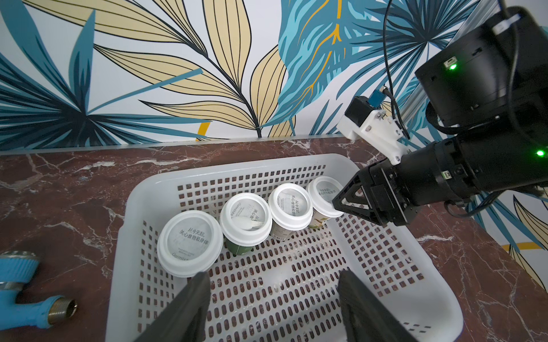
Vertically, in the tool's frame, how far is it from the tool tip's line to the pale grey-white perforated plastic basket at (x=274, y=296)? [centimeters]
From the hand camera's perspective, the pale grey-white perforated plastic basket is offset from the gripper centerline by 19.0 centimetres down.
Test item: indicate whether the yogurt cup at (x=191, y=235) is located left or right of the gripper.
Horizontally, the yogurt cup at (x=191, y=235) is offset from the gripper to the left.
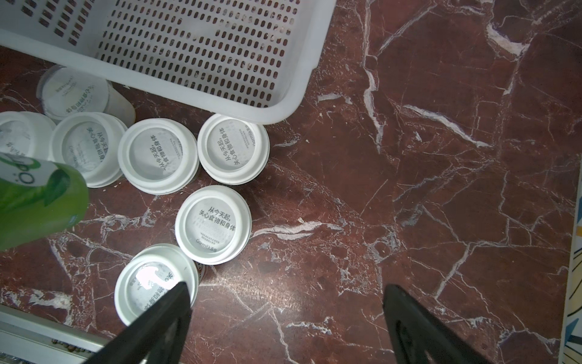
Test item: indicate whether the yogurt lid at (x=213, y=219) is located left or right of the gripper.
Horizontally, the yogurt lid at (x=213, y=219) is offset from the gripper to the left.
